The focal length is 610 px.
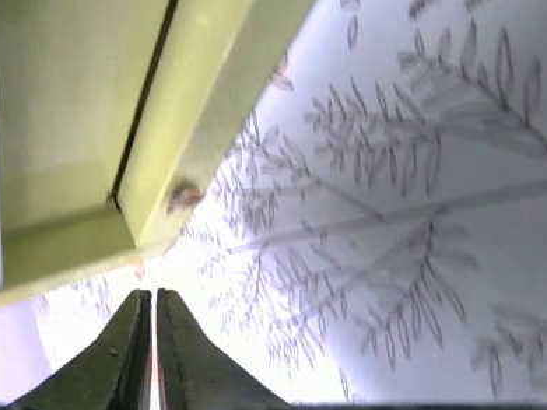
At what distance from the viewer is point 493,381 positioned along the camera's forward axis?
0.362 ft

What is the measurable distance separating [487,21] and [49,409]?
0.080 m

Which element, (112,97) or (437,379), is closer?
(437,379)

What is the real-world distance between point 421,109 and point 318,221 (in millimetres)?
41

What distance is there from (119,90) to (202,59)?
2.7cm

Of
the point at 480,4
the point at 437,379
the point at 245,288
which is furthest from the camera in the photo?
the point at 245,288

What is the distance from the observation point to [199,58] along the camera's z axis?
130 millimetres

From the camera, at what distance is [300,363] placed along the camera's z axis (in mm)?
163

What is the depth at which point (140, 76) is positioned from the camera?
5.74 inches

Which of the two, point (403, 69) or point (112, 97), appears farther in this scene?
point (112, 97)

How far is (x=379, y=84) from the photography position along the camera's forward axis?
11.3 centimetres

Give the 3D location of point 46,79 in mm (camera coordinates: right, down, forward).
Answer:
(-49, -28, 127)

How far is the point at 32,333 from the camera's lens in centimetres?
68.4

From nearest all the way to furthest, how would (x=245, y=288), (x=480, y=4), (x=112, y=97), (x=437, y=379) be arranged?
(x=480, y=4) → (x=437, y=379) → (x=112, y=97) → (x=245, y=288)

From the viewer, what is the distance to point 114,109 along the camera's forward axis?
15.1cm

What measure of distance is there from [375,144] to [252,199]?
5.0 cm

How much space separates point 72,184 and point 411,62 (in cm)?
10.7

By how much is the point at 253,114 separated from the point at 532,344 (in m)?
0.079

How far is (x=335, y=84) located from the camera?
0.123 metres

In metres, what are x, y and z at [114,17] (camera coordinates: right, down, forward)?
(-0.033, -0.039, 0.122)

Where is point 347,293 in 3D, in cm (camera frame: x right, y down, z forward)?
(1.6, 1.9, 13.7)

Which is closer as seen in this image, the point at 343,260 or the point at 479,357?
the point at 479,357

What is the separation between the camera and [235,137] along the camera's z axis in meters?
0.158
